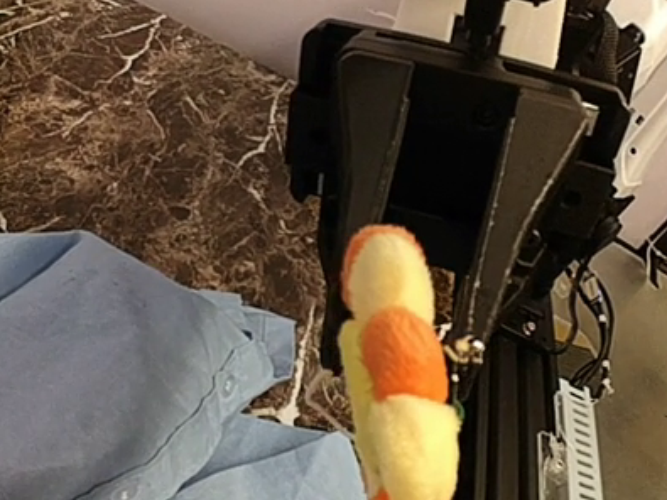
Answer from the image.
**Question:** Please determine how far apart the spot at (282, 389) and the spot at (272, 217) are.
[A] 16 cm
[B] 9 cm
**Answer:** [A]

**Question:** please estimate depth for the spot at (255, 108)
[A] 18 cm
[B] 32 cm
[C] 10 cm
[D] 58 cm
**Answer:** [D]

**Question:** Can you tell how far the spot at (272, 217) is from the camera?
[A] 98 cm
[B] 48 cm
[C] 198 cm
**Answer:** [B]

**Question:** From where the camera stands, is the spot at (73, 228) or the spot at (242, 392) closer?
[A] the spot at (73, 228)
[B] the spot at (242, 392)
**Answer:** [B]

